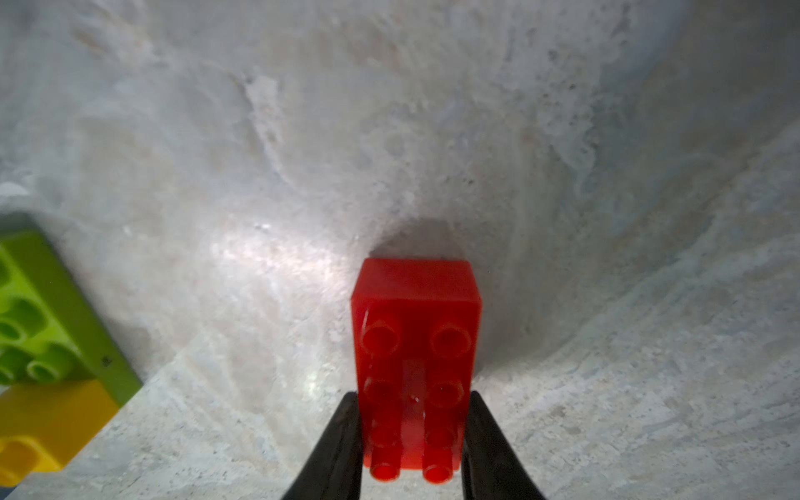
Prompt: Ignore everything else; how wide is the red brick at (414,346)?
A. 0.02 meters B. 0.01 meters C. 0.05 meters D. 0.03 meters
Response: D

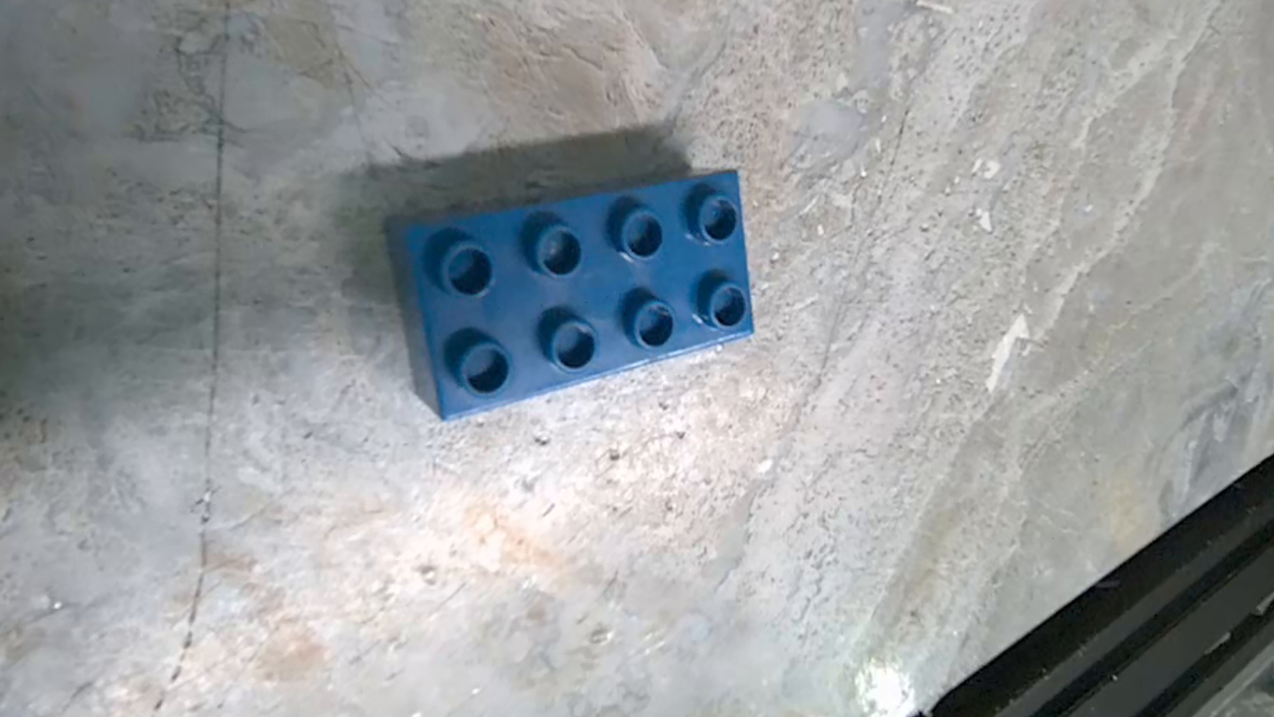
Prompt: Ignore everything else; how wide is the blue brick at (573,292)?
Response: 0.03 meters

